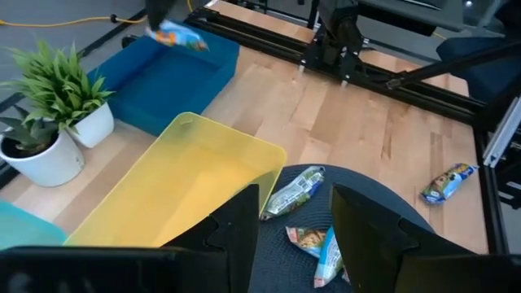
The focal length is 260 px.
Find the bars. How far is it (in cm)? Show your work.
Position in the image: (293, 194)
Opposite edges: (286, 185), (300, 204)
Span in the image = sqrt((300 - 286)**2 + (204 - 185)**2) = 24 px
Physical span ~ 3.7 cm
Depth = focal length * physical span / span in the image = 260 * 3.7 / 24 = 40.1 cm
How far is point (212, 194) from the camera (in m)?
0.418
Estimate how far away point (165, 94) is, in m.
0.535
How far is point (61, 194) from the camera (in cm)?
39.0
